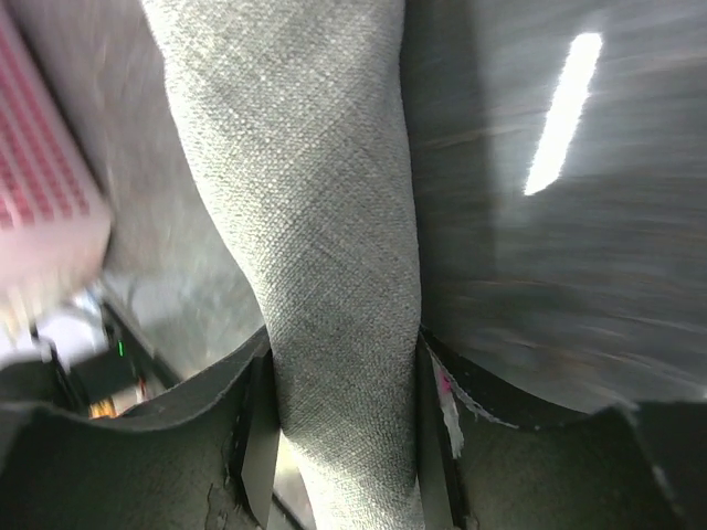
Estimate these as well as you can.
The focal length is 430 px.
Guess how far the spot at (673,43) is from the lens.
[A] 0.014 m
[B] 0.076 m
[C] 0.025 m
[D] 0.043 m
B
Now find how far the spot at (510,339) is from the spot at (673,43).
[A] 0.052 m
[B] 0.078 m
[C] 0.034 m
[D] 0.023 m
B
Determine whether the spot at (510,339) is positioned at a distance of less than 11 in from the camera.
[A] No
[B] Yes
B
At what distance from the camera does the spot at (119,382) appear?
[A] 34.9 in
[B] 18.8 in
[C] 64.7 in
B
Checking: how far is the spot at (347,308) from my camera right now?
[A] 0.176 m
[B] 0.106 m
B
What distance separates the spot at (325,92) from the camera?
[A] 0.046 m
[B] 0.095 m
B
